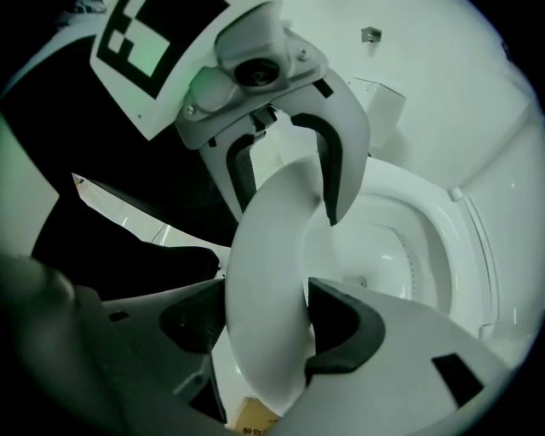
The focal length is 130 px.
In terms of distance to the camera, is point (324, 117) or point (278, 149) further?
point (278, 149)

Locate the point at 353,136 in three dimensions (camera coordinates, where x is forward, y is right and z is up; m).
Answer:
(0.061, 0.048, 0.046)

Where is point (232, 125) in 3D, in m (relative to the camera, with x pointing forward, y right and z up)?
(0.071, -0.025, 0.058)

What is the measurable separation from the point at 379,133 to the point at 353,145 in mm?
748

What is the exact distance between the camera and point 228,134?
7.5 centimetres

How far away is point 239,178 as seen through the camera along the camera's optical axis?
9.8cm

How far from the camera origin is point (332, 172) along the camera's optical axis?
79 millimetres

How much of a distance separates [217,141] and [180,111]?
37 mm

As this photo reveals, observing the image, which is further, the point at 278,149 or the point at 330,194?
the point at 278,149

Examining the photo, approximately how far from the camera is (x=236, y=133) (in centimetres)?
7.4

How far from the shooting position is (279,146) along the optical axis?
81.5 centimetres

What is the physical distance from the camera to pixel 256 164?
89.5 cm

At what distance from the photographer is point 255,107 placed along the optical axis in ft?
0.205

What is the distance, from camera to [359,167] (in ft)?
0.234

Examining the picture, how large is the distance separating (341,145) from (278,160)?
0.904m

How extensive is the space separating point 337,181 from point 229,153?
7.8cm

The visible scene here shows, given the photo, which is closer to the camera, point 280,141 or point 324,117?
point 324,117

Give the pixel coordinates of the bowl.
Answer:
[384, 248]
